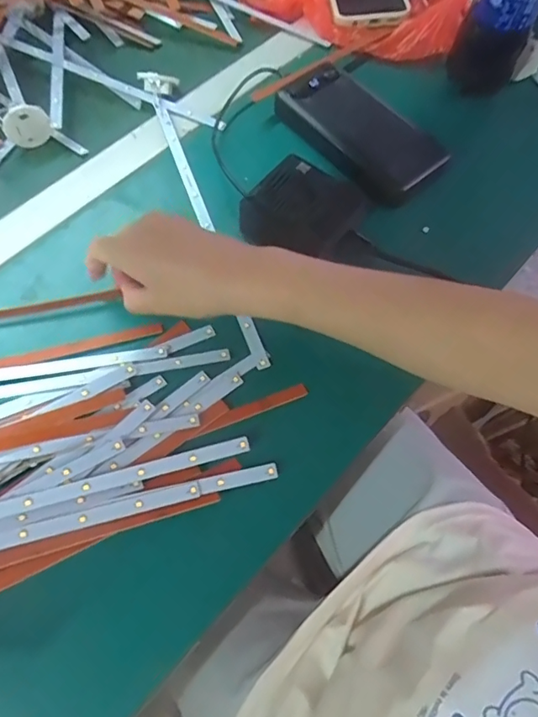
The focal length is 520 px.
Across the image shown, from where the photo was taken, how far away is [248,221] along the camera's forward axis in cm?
41.2

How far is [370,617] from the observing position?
1.367 feet

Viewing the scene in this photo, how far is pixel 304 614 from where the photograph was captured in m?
0.46

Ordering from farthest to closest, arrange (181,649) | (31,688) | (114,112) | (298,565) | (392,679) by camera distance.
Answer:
1. (298,565)
2. (114,112)
3. (392,679)
4. (181,649)
5. (31,688)

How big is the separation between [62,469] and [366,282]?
0.22 metres

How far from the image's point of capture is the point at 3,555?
0.30 metres

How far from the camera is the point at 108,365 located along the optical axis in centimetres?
36.7

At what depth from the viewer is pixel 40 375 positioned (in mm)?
363

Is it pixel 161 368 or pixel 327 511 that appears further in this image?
pixel 327 511

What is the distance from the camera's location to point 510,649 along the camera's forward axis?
1.089 feet

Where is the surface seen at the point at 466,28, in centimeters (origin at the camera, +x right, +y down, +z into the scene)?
(17.6, -29.6, 46.3)

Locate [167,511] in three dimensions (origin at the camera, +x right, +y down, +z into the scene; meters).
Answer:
(-0.063, 0.095, 0.321)

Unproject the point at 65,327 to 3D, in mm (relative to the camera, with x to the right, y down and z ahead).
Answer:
(-152, -23, 385)

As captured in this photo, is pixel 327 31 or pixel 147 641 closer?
pixel 147 641

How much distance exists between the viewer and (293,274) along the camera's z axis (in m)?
0.32

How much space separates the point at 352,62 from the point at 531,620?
0.51 m

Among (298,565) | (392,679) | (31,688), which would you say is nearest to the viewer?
(31,688)

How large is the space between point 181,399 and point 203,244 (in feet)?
0.36

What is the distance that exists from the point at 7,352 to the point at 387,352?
27.0 centimetres

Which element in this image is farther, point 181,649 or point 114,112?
point 114,112

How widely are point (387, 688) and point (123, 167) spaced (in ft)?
1.48

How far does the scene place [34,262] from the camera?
408 millimetres

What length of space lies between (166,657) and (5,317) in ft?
0.86
